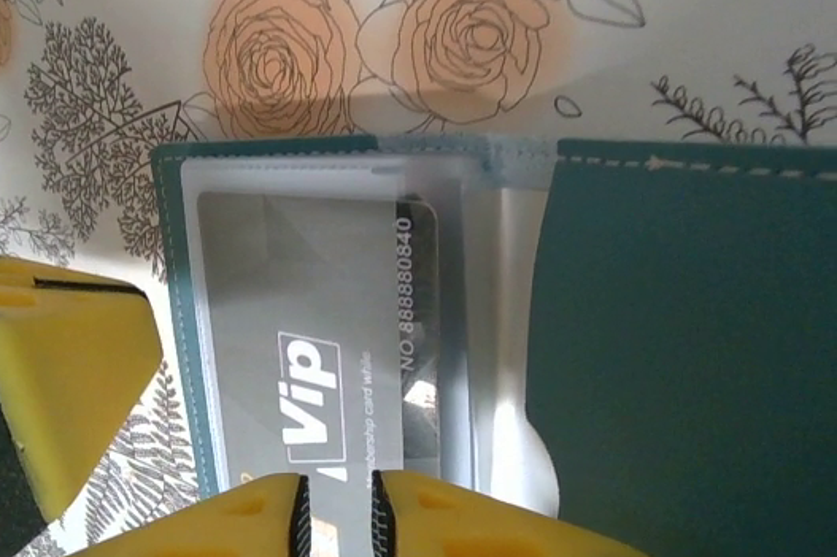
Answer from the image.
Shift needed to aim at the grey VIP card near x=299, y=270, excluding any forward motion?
left: 0.007m, up: 0.020m
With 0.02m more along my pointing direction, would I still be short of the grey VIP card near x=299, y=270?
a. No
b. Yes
b
